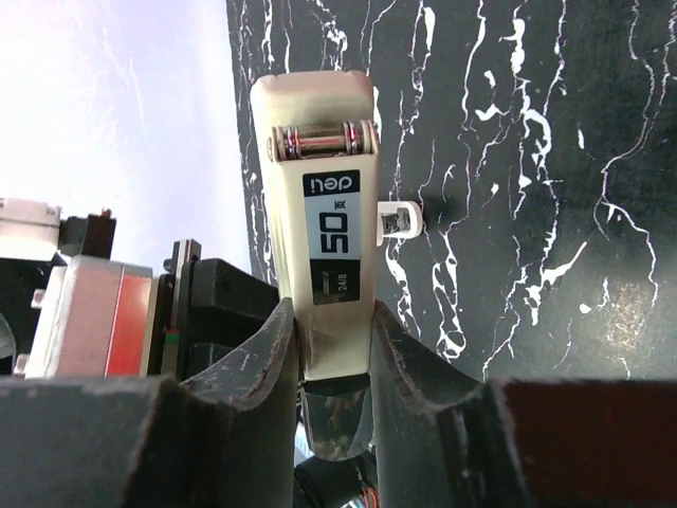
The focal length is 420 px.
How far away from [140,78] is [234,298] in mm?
472

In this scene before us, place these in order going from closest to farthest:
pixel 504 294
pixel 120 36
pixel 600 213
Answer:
1. pixel 600 213
2. pixel 504 294
3. pixel 120 36

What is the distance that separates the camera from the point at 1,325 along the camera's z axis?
0.177m

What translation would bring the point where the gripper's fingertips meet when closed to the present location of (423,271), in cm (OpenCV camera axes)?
(6.8, -0.9, 18.8)

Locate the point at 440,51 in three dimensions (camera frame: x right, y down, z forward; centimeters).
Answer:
(6.7, -14.1, 28.0)

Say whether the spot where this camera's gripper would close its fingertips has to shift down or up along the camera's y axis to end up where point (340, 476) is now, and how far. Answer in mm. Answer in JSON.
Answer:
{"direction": "down", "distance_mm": 221}

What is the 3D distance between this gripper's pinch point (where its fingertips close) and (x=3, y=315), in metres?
0.147

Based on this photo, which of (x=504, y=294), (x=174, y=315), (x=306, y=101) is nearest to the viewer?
(x=306, y=101)

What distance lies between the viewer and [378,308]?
0.131 meters

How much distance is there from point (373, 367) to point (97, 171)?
0.542 m

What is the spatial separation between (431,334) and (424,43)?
0.223m

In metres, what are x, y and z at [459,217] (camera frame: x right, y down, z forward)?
(0.084, -0.029, 0.297)

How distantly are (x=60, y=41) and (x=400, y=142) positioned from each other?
1.402 feet

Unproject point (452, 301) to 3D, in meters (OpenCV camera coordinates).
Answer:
(0.084, 0.033, 0.319)

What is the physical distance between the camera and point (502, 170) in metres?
0.261

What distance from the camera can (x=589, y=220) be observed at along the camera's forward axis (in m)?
0.226

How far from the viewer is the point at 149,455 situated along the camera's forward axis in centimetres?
3.5

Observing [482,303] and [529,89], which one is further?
[482,303]

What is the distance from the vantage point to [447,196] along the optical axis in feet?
0.987

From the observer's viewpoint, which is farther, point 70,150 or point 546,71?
point 70,150

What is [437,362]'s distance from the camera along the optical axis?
0.291 ft

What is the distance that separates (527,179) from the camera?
0.818ft

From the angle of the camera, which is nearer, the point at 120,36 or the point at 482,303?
the point at 482,303

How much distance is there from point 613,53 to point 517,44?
0.174 feet

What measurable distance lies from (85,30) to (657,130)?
0.575 metres

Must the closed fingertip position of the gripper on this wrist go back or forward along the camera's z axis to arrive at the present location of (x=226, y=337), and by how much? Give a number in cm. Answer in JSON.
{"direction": "forward", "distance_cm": 4.1}

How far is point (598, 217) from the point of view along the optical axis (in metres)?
0.222
